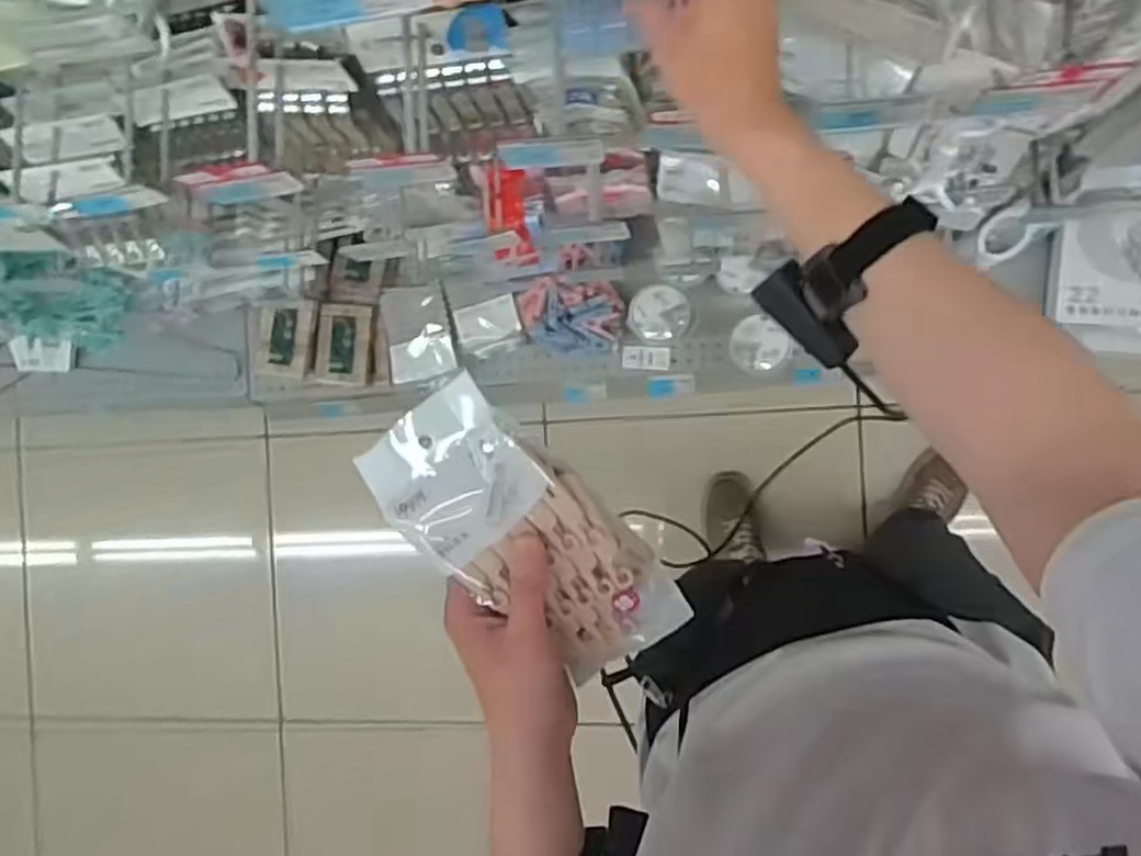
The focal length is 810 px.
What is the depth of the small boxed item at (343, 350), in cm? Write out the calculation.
Opposite edges: (343, 303), (343, 386)
Physical size ≈ 15.1 cm
Size in the image = 386 − 303 = 83 px
Distance from the camera = focal length × physical size / size in the image = 810 × 15.1 / 83 = 147.4 cm
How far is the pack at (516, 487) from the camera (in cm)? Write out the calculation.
Opposite edges: (398, 420), (647, 648)
Physical size ≈ 19.7 cm
Size in the image = √((647 − 398)² + (648 − 420)²) = 338 px
Distance from the camera = focal length × physical size / size in the image = 810 × 19.7 / 338 = 47.2 cm
